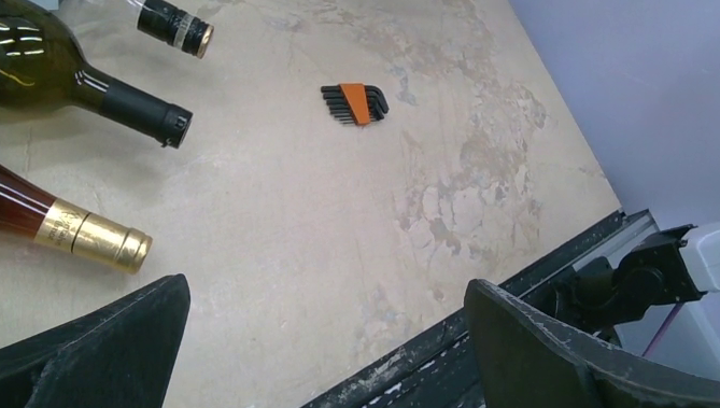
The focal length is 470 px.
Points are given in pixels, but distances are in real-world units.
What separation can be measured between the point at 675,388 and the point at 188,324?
1.089 ft

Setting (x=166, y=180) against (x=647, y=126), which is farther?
(x=647, y=126)

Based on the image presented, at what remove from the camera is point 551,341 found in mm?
91

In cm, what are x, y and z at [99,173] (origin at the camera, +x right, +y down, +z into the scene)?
(-19.9, -2.3, 34.7)

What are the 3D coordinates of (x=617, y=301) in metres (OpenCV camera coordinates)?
(0.284, 0.109, 0.517)

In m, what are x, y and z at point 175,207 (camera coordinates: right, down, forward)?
(-0.148, 0.003, 0.369)

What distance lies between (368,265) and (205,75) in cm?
23.6

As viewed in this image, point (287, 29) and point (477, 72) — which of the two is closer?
point (287, 29)

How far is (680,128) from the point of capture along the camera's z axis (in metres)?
0.712

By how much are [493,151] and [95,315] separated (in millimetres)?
578

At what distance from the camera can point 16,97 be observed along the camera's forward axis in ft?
0.931

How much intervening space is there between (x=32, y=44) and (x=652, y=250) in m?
0.563

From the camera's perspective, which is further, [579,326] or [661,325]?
[661,325]

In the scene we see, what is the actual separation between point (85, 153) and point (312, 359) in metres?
0.241

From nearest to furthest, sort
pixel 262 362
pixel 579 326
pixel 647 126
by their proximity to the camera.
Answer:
1. pixel 262 362
2. pixel 579 326
3. pixel 647 126

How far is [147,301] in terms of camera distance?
11.6 cm

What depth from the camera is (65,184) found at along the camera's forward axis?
13.03 inches

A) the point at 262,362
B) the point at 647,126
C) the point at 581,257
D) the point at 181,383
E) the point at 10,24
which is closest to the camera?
the point at 10,24

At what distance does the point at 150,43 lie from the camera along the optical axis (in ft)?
1.347

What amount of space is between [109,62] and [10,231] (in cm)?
17.8

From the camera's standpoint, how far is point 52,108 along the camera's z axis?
0.996 ft

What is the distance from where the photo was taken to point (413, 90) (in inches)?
22.85

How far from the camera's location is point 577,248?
0.642 metres
